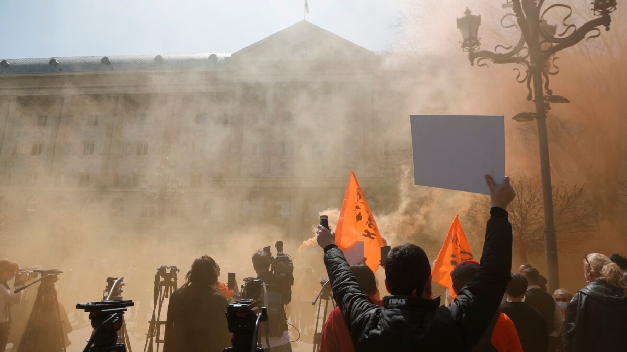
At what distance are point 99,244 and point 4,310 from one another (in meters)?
24.7

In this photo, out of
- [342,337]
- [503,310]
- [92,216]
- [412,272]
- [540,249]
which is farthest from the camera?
[92,216]

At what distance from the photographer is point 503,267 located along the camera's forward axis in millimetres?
1342

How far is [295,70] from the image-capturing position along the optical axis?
97.1 feet

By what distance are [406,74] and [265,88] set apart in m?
13.0

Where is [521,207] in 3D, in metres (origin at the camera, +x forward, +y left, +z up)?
(10.03, -5.31, -0.81)

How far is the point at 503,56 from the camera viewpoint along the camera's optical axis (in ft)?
19.9

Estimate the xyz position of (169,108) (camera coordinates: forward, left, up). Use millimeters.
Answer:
(31734, 11606, 5435)

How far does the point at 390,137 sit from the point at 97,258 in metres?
19.6

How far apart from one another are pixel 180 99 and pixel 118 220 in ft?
34.9

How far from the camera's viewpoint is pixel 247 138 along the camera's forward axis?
30156 mm

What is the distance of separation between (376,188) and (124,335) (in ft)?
74.3

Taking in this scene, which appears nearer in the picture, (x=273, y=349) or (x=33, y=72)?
(x=273, y=349)

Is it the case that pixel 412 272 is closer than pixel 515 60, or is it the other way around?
pixel 412 272

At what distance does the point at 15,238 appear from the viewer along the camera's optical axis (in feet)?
77.8

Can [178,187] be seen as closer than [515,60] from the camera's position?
No

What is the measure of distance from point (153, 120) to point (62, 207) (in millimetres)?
9594

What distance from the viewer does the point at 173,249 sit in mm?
26641

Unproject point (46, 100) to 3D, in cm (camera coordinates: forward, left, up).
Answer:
(3403, 2311, 655)

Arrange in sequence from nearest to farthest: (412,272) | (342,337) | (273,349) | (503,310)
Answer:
1. (412,272)
2. (342,337)
3. (503,310)
4. (273,349)

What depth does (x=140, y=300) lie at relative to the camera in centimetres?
1175

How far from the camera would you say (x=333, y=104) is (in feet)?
94.9

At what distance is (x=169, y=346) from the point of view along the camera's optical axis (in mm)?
3197
